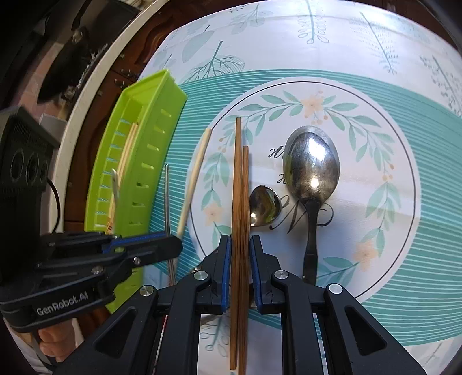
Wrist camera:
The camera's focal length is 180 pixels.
The width of the metal spoon near (265, 202) is 2cm.
